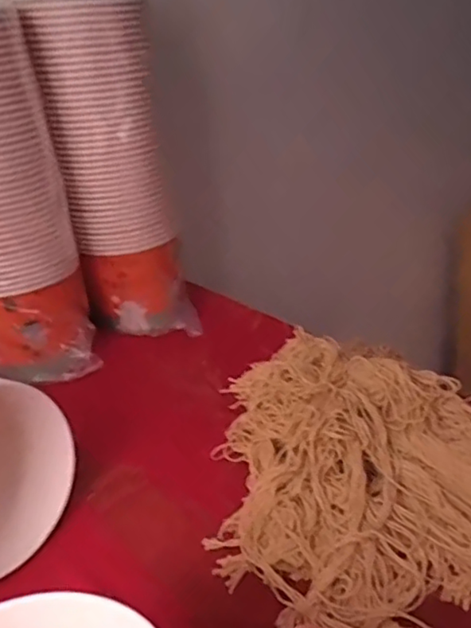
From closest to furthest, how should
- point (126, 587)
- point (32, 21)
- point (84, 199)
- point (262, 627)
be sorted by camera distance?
point (262, 627)
point (126, 587)
point (32, 21)
point (84, 199)

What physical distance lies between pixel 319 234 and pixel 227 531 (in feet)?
4.224

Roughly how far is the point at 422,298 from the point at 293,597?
4.281 ft

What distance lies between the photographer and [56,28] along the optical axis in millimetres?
722

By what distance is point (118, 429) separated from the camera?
69.3cm

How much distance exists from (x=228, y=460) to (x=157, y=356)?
252 millimetres

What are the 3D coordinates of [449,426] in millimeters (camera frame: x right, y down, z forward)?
(209, 110, 580)

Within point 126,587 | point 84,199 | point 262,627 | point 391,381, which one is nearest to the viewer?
point 262,627

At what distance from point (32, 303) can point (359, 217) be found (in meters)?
1.006

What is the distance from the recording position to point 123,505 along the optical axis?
0.580m

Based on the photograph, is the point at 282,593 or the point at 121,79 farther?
the point at 121,79

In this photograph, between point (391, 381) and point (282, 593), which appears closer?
point (282, 593)

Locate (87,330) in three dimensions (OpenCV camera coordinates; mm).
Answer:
(-196, 23, 820)

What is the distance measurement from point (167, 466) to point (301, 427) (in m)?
0.167

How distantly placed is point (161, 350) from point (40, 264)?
19.6 centimetres

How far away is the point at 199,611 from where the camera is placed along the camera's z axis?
1.498 feet

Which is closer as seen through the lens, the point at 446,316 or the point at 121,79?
the point at 121,79

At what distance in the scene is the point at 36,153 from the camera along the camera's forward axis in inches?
28.24

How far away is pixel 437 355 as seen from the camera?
1764mm

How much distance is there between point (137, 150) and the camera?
77.3cm

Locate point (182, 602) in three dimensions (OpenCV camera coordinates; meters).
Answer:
(-0.041, 0.224, 0.466)

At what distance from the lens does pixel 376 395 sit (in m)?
0.583

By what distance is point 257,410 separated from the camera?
594 millimetres
